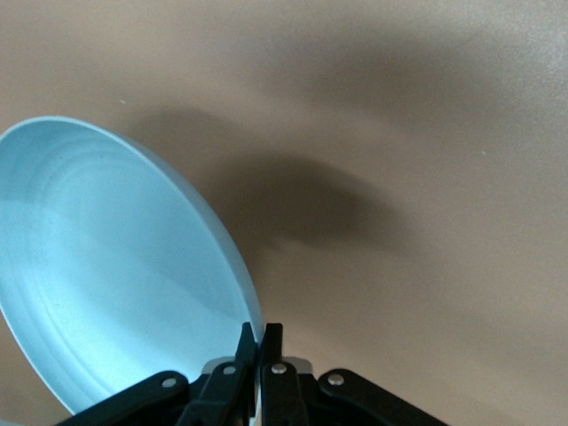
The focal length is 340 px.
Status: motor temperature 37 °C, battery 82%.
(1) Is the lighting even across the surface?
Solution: No, there are soft dark shadows on the surface and brighter areas around them.
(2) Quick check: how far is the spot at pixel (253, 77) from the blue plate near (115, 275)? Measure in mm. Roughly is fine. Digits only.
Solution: 145
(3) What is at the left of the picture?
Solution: A light blue bowl or plate
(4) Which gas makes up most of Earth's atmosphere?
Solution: Nitrogen
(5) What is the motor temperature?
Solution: The motor temperature is 37 °C.
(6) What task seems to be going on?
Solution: The gripper seems to be holding a round dish by its rim.
